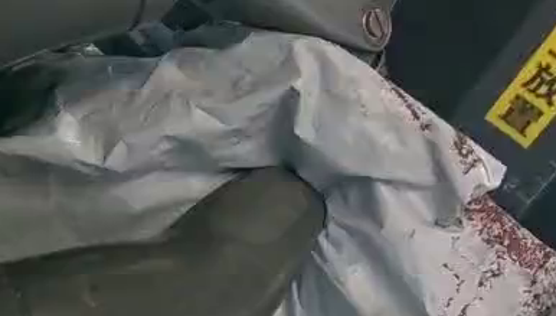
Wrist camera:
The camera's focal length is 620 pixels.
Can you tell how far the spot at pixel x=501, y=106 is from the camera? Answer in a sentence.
The camera is 0.24 meters from the spot at pixel x=501, y=106.
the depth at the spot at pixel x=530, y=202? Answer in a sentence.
The spot at pixel x=530, y=202 sits about 0.25 meters away.
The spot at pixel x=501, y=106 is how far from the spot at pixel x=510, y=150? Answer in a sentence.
I get 0.02 meters.
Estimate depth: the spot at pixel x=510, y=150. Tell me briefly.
0.25 meters or so.
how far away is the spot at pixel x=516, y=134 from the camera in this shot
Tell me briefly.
Roughly 0.24 meters from the viewpoint.
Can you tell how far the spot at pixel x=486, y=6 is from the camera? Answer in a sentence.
It's roughly 0.24 meters from the lens.
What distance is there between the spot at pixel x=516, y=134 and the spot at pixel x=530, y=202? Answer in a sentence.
I get 0.03 meters.
